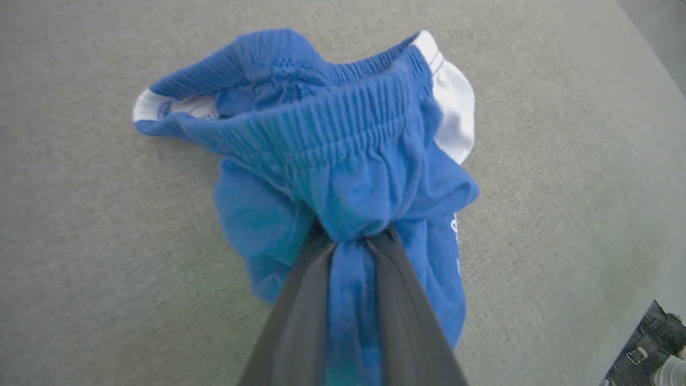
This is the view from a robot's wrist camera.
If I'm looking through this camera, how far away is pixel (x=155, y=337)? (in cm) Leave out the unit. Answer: 11.8
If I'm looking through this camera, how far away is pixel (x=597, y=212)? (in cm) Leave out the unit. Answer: 22.8
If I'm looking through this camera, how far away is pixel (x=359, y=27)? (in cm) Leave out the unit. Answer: 21.2
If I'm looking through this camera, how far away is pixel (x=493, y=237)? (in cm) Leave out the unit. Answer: 18.7
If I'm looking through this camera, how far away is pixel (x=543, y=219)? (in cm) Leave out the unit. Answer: 20.6
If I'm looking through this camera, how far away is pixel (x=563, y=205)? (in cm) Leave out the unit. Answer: 21.7
